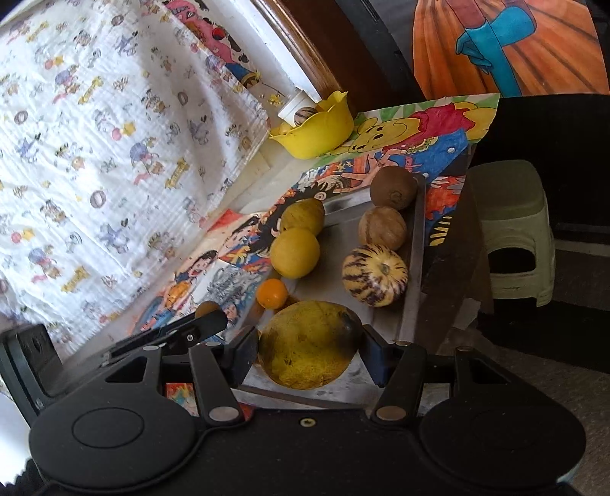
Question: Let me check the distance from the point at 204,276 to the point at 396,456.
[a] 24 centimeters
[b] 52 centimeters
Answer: b

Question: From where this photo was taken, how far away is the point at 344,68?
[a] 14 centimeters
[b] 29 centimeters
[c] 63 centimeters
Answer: c

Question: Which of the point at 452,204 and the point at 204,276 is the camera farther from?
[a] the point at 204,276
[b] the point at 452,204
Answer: a

